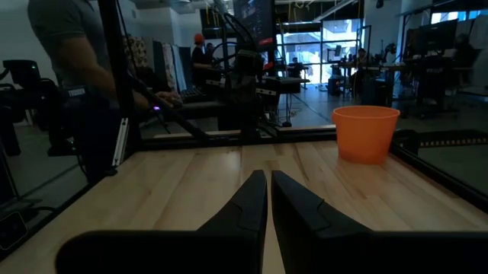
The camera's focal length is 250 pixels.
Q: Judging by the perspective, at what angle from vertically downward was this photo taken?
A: 72 deg.
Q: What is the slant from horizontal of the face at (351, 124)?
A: 82 deg.
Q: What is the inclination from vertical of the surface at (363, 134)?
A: 7 deg.
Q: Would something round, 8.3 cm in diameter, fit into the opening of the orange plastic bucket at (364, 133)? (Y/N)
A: Y.
